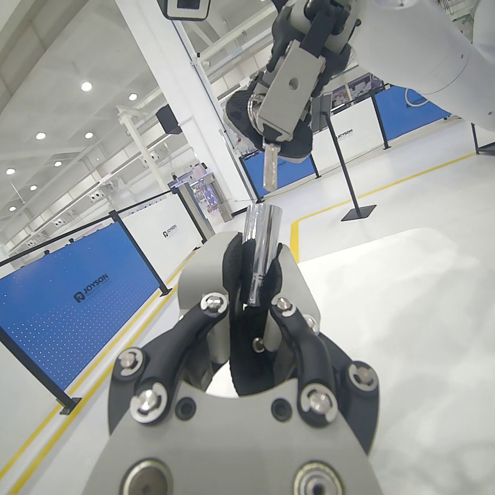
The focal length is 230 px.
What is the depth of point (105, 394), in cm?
158.8
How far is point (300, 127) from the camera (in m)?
0.128
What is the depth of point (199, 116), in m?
4.414
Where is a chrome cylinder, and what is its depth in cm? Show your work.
Location: (262, 224)
Endpoints: (251, 306), (265, 204)
Apparent span = √((265 - 251)² + (306 - 204)²) = 103 px
Actual span ≈ 5.1 cm
Depth = focal length × actual span / apparent span = 230 × 5.1 / 103 = 11.4 cm
